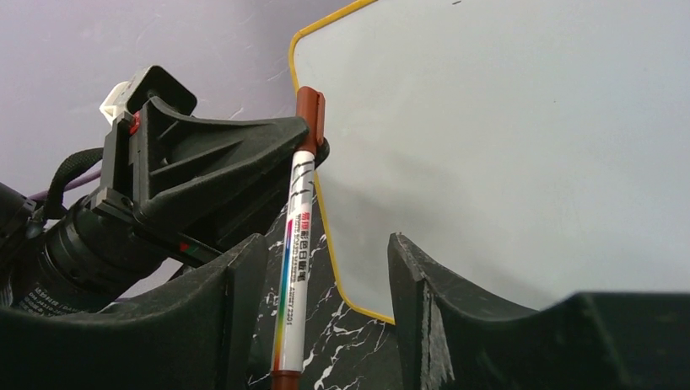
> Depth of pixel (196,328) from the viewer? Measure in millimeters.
About 75 mm
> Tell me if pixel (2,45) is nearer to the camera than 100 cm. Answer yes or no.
Yes
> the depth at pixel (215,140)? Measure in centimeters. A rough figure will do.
About 19 cm
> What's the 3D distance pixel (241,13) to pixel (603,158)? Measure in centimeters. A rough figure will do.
About 66 cm
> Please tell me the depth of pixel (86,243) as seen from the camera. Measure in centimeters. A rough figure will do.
About 19 cm
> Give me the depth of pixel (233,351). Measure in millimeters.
About 100 mm
